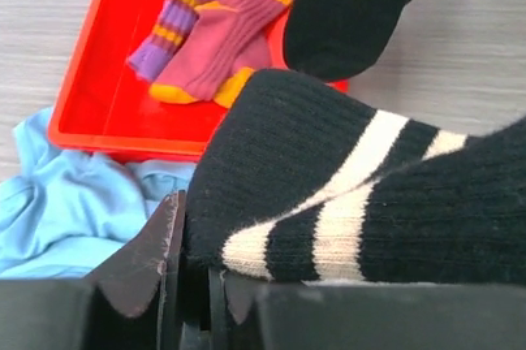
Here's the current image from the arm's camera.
Which side should I shove the dark ribbed sock @ (x=417, y=203) from, right or left, so it slides out of the frame across the closer side edge?
Answer:
left
If you guide a person facing the camera toward the dark ribbed sock @ (x=417, y=203) by clock directions, with 12 straight ahead, is it closer to 3 o'clock or 9 o'clock?
Answer:
9 o'clock
